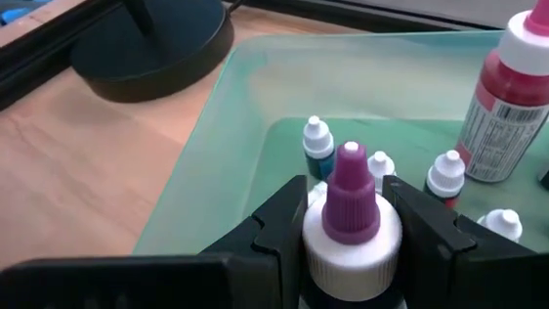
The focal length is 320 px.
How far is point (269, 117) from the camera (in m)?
0.25
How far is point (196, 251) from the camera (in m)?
0.16
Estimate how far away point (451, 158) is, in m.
0.16
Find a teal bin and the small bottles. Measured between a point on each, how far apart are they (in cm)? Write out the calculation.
Teal bin: pixel (244, 84), depth ≈ 21.6 cm
Small bottles: pixel (444, 174), depth ≈ 16.0 cm
Gap in the image plane ≈ 12.6 cm
Depth gap = 21.6 - 16.0 = 5.6 cm
Straight-line distance = √(gap in the image plane² + depth gap²) = √(12.6² + 5.6²) = 13.8 cm
